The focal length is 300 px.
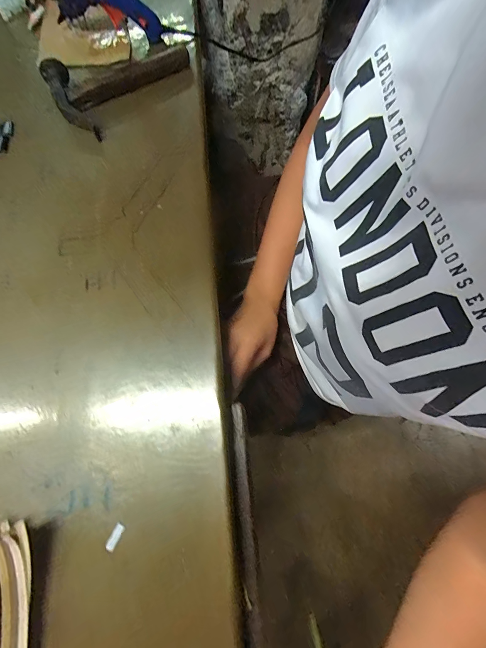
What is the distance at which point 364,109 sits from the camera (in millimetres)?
206

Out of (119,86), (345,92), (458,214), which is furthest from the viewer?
(119,86)

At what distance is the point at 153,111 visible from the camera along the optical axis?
421mm

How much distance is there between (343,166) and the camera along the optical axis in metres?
0.217

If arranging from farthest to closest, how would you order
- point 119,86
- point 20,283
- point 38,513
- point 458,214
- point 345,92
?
point 119,86, point 20,283, point 38,513, point 345,92, point 458,214

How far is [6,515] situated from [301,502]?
0.847m

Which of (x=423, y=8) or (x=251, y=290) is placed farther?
(x=251, y=290)

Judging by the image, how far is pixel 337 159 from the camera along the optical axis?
0.219m

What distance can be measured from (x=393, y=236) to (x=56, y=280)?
0.343 metres

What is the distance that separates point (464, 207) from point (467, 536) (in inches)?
11.28

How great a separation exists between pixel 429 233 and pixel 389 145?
62 mm

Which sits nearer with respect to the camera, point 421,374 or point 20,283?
point 421,374

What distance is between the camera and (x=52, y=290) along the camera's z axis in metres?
0.346

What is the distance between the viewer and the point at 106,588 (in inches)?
9.97

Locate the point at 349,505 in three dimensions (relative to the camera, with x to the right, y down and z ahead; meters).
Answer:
(0.318, 0.543, 0.912)

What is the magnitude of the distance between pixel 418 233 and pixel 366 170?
0.191 ft

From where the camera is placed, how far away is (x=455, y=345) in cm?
16.0

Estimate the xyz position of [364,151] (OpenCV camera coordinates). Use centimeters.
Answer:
(8.1, -11.5, 20.3)

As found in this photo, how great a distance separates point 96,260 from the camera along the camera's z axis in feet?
1.113

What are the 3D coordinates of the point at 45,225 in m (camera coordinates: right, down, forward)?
(-0.233, -0.116, 0.360)

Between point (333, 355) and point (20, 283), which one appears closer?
point (333, 355)

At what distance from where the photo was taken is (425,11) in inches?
6.97

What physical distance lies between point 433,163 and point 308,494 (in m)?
0.974
